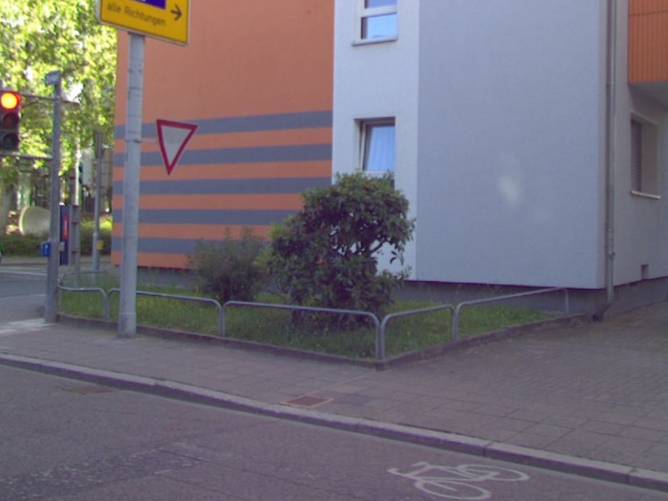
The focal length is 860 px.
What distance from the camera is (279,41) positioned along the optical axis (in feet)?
50.4

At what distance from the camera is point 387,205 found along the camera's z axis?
1015 cm

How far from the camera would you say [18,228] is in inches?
1534

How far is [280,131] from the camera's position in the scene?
15361mm

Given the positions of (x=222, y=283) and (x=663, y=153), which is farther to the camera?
(x=663, y=153)

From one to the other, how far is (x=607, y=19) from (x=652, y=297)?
224 inches

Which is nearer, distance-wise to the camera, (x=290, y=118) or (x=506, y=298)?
(x=506, y=298)

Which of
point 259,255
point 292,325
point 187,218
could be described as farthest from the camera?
point 187,218

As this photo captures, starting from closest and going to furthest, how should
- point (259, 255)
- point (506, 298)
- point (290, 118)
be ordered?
point (506, 298)
point (259, 255)
point (290, 118)

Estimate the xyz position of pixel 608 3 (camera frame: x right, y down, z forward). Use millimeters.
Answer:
(4118, -3606, 12696)

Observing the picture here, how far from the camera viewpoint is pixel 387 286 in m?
10.2

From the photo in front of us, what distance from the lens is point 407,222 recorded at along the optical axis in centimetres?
1009

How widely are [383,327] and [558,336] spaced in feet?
8.08

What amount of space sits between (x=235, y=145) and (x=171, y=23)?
4922mm

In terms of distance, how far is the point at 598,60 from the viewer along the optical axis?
12.3 metres

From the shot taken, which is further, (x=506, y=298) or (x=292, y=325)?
(x=506, y=298)

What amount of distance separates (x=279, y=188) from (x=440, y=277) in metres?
3.48

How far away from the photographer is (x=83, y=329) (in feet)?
38.2

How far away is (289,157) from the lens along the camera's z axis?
15.3m

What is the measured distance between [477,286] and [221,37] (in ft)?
22.1

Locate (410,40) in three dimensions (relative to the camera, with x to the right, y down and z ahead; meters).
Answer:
(1.27, -3.34, 13.93)

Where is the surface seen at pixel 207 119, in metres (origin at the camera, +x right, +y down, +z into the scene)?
(-2.41, -2.43, 16.29)

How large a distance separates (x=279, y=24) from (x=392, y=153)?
320 centimetres
